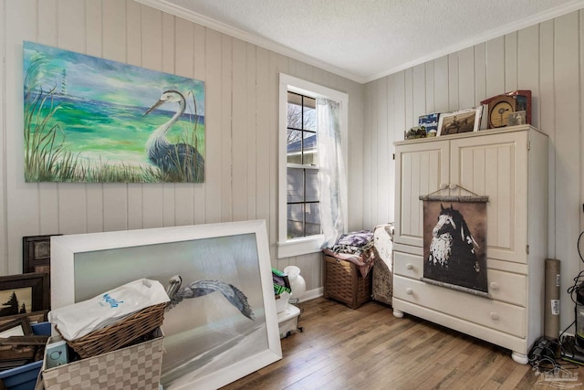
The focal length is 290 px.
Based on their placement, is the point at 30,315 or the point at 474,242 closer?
the point at 30,315

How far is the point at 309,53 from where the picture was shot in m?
2.98

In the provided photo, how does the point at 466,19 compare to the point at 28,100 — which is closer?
the point at 28,100

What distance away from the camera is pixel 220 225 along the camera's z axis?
2.16 metres

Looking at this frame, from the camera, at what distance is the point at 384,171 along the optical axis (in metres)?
3.49

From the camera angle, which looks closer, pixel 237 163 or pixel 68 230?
pixel 68 230

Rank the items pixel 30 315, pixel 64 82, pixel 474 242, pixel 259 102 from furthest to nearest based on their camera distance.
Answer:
pixel 259 102 → pixel 474 242 → pixel 64 82 → pixel 30 315

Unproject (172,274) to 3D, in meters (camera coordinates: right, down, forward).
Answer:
(-0.77, 0.51, 1.88)

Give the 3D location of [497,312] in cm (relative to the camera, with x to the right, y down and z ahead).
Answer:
(150, 86, 213)

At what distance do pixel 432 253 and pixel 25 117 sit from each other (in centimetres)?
301

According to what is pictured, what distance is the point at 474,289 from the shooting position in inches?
87.4

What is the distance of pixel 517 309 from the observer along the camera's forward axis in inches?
80.5

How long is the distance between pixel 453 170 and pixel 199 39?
2.32 m

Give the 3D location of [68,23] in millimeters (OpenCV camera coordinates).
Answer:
(-1408, -1082, 1841)

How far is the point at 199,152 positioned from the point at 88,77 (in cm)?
85

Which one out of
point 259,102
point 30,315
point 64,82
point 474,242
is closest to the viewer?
point 30,315

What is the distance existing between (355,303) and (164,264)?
1.94 meters

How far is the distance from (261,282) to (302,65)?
223 cm

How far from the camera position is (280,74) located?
2.86 meters

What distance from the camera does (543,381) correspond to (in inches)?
72.8

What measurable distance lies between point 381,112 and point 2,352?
3.68 m

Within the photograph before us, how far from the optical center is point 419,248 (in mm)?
2584

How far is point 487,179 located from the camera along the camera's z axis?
2.18m
